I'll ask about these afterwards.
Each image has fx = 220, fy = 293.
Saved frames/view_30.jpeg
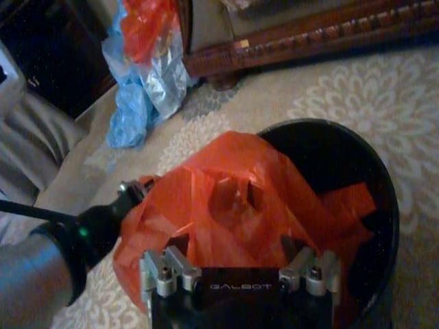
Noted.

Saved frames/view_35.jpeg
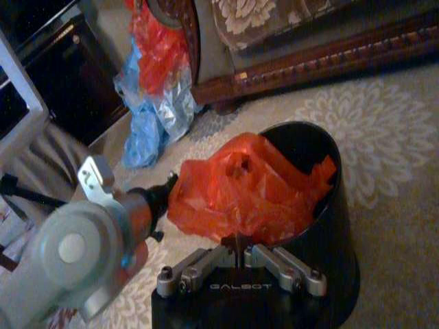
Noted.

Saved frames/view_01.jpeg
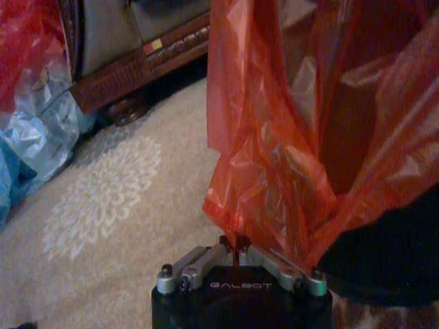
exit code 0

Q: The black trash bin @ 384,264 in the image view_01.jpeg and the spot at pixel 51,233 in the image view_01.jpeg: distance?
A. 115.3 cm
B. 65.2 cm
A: B
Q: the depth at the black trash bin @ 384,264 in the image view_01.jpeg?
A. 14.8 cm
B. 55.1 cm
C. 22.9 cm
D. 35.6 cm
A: C
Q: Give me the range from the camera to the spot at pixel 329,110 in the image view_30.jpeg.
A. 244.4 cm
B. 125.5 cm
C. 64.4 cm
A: C
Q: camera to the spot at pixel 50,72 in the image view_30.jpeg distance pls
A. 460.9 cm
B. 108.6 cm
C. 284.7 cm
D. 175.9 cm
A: D
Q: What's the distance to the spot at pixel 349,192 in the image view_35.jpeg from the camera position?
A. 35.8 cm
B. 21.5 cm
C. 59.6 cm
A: C
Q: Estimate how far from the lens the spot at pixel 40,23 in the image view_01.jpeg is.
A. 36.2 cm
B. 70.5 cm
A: B
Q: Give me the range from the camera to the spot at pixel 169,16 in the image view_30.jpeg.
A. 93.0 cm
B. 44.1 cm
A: A
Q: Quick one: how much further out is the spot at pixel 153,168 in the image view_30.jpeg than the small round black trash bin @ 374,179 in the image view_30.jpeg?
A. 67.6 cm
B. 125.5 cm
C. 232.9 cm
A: A
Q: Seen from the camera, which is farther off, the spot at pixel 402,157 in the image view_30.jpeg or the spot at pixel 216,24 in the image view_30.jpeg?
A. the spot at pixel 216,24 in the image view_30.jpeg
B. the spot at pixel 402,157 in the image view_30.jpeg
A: A
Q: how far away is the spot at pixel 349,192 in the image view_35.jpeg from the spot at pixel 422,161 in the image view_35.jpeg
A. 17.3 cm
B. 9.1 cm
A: A
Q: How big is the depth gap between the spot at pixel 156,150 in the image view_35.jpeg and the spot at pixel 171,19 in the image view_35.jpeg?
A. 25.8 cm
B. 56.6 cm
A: A
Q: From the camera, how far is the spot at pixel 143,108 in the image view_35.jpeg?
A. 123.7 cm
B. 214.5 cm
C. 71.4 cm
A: A
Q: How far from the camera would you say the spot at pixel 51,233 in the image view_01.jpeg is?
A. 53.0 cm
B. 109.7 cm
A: A
